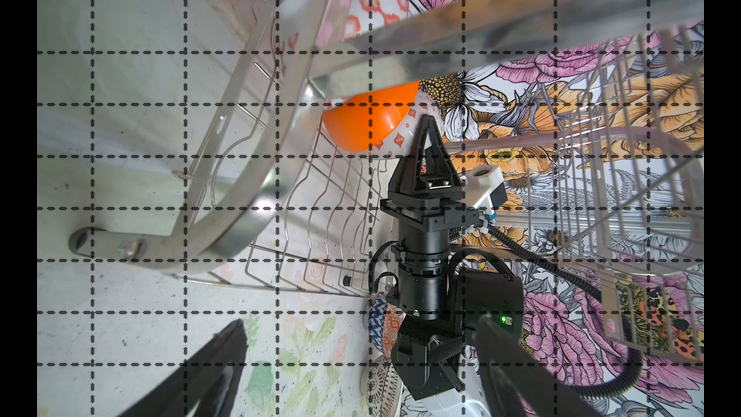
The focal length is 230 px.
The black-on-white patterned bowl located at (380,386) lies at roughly 40.8 cm from the camera.
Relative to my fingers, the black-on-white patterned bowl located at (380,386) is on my right.
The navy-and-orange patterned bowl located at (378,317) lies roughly 35.7 cm from the fingertips.
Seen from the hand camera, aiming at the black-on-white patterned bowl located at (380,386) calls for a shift down.
